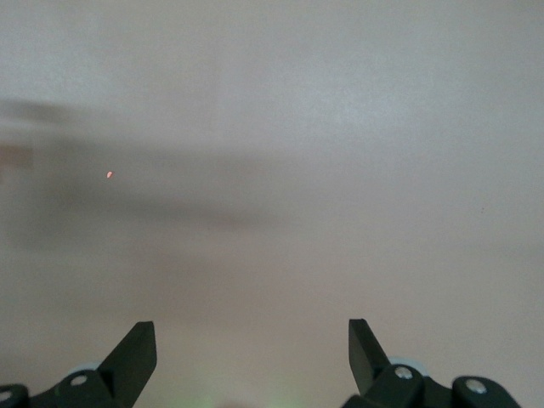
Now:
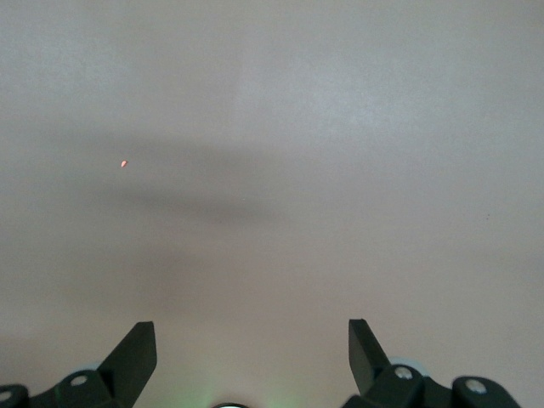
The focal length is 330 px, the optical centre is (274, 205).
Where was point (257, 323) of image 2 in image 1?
[253, 328]
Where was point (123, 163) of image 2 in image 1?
[109, 174]
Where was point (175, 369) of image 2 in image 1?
[173, 378]
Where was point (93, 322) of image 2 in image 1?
[89, 334]
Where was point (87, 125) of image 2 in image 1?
[72, 137]
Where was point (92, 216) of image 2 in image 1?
[81, 228]
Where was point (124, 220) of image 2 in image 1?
[113, 231]
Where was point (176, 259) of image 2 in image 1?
[167, 268]
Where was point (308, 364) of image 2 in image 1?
[306, 368]
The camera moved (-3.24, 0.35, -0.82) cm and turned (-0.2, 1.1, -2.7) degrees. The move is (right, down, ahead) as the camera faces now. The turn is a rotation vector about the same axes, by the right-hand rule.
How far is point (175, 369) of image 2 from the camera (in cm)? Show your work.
Same point in image 1: (173, 378)
Lens distortion: small
With the camera's turn undone = (173, 378) rotated by (0.2, -1.1, 2.7) degrees = (158, 373)
Disparity in x = 158 - 175 = -17 px
Pixels from centre = 158 - 274 = -116 px
Depth = (focal length * move right - pixels from centre * move ahead) / disparity = (330 * (-3.24) - (-116) * (-0.82)) / (-17) = (-1069.2 - 95.12) / (-17) = -1164.32 / (-17) = 68.5 cm
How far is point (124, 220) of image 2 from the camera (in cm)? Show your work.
Same point in image 1: (113, 231)
Lens distortion: small
With the camera's turn undone = (113, 231) rotated by (0.2, -1.1, 2.7) degrees = (104, 222)
Disparity in x = 104 - 124 = -20 px
Pixels from centre = 104 - 274 = -170 px
Depth = (focal length * move right - pixels from centre * move ahead) / disparity = (330 * (-3.24) - (-170) * (-0.82)) / (-20) = (-1069.2 - 139.4) / (-20) = -1208.6 / (-20) = 60.4 cm
